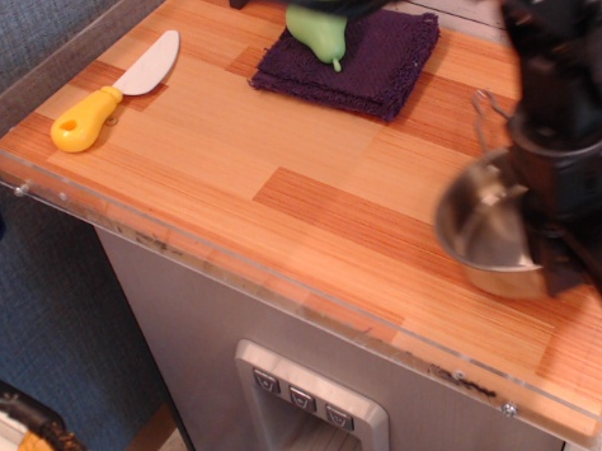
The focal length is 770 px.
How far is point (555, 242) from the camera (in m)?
0.328
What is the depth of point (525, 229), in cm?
36.2
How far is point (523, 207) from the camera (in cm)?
34.9
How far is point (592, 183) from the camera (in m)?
0.311
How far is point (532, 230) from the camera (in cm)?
35.6
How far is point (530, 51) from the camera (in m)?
0.273
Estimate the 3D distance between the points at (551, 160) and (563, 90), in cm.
3.6
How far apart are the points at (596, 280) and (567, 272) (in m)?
0.021
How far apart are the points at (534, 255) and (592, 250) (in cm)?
6.8
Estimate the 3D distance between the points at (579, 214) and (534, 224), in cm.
3.8
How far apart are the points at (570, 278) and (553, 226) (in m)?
0.025
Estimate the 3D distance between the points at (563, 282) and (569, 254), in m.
0.022
